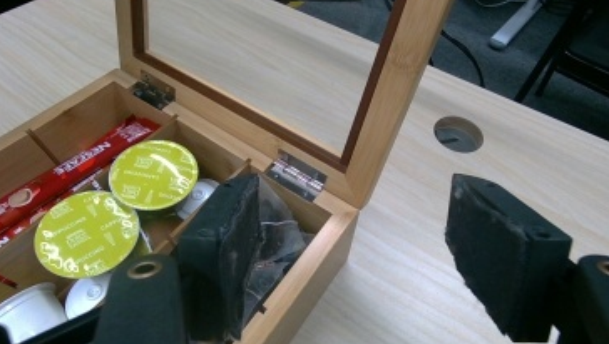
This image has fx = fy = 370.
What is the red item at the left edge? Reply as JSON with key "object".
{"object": "Nescafe stick packet"}
Which is the more distant of the surface at (557,89) and the box wall @ (303,283)? Use a full sentence.
Of the surface at (557,89) and the box wall @ (303,283), the more distant from the viewpoint is the surface at (557,89).
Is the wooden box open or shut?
The wooden box is open.
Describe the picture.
Two dark gripper fingers reach toward a wooden compartment box holding coffee capsules and packets on a light wood-grain table.
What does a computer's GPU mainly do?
Renders graphics and runs parallel computations
